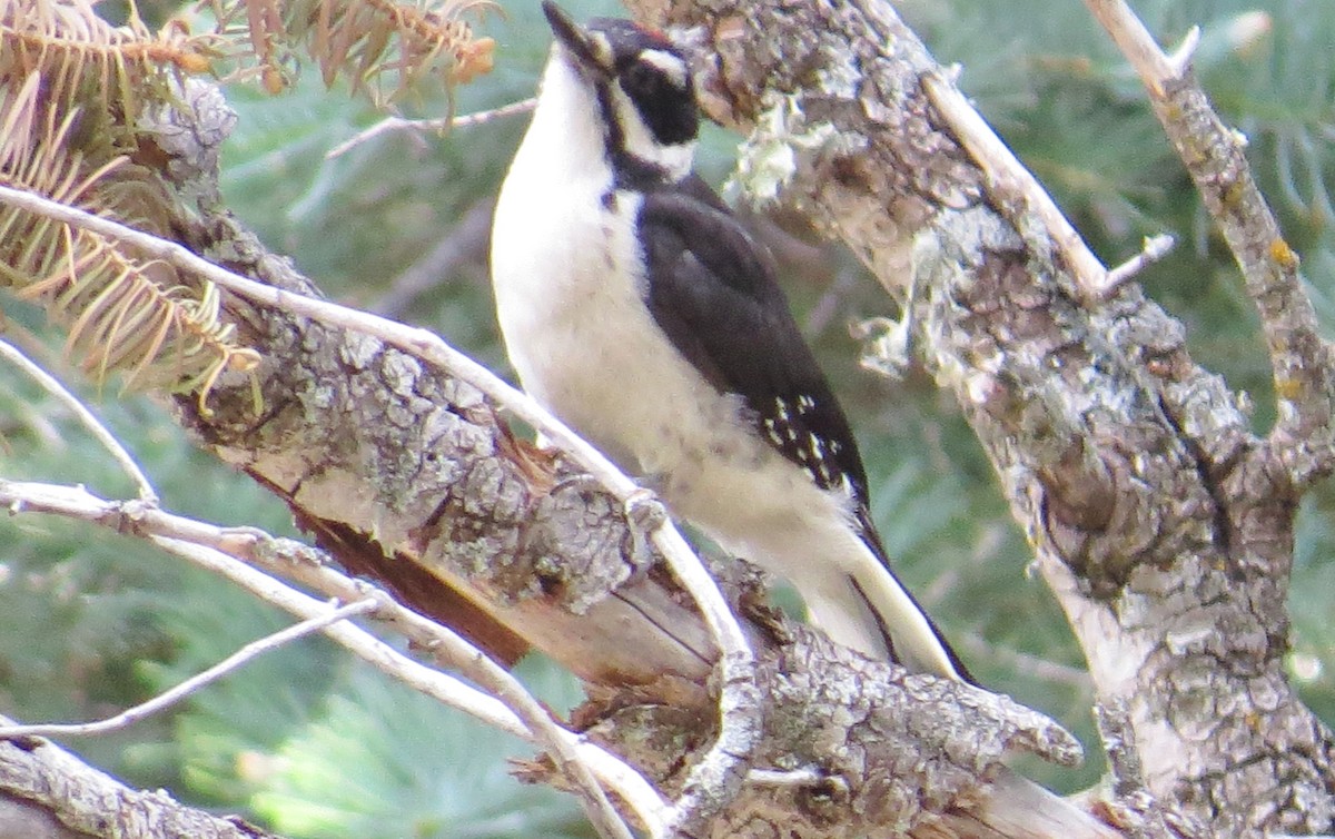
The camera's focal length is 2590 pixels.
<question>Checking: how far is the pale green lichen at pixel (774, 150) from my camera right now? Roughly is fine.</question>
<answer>74cm</answer>
